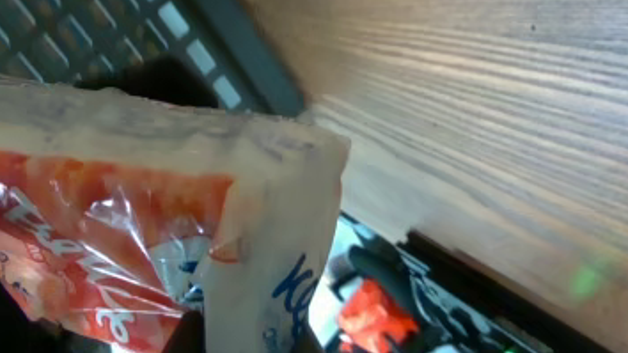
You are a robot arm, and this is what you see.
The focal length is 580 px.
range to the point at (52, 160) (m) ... 0.09
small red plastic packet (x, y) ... (94, 235)
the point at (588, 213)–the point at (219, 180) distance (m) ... 0.24
